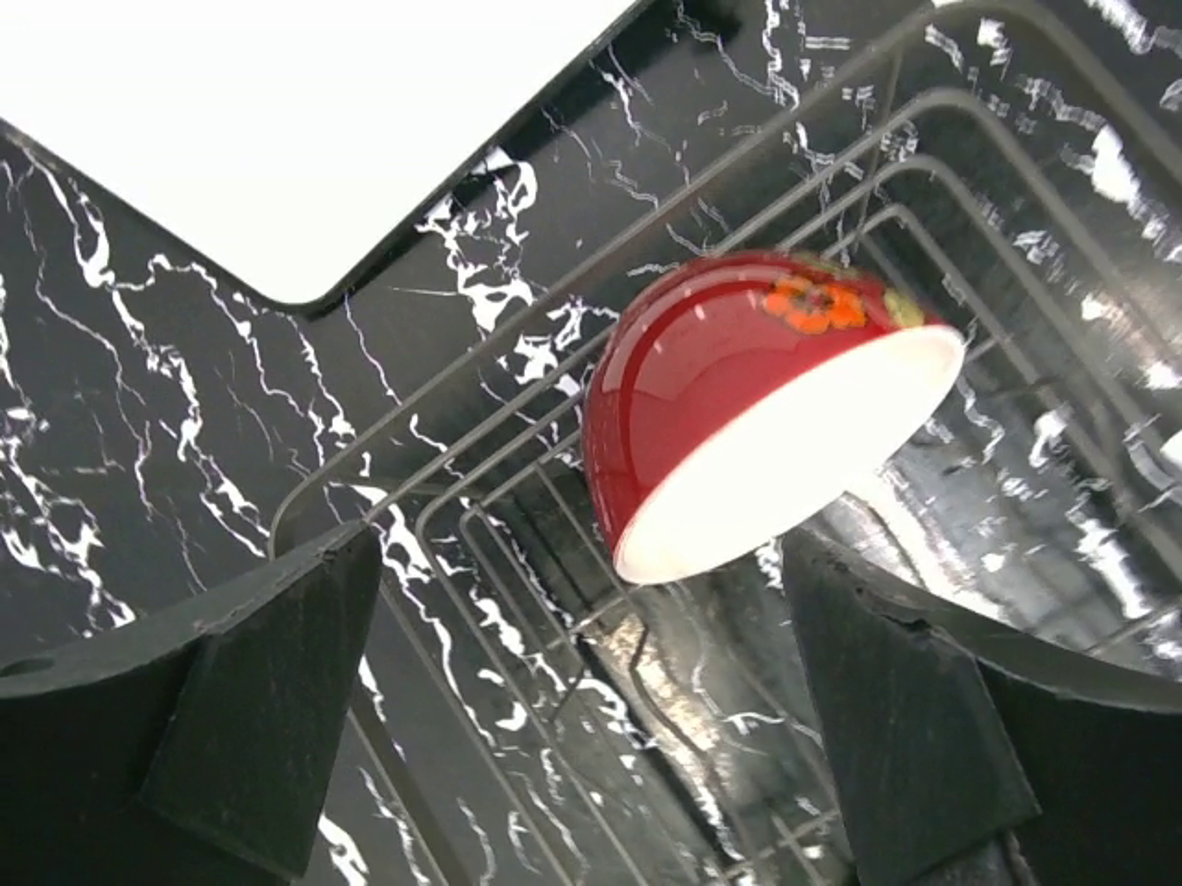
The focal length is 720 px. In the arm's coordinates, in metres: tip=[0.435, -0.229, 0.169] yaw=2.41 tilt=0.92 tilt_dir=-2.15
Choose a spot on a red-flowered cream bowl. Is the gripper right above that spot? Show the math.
Red-flowered cream bowl: pixel (761, 379)
Spot straight below the gripper: (614, 530)
Offset right in the image ~ 0.037 m
Offset up in the image ~ 0.037 m
Image right, in the arm's axes = (cos(yaw), sin(yaw)) = (cos(2.41), sin(2.41)) = (-0.744, 0.668)
Image up, in the arm's axes = (-sin(yaw), cos(yaw)) = (-0.668, -0.744)
Move = offset right * image right + offset up * image up = 0.037 * (-0.744, 0.668) + 0.037 * (-0.668, -0.744) = (-0.052, -0.003) m
New position = tip + move = (0.435, -0.229) + (-0.052, -0.003) = (0.383, -0.232) m
Length of the move = sqrt((-0.052)**2 + (-0.003)**2) = 0.052 m
Lined up (within 0.02 m)? 0.052 >= 0.02, so no
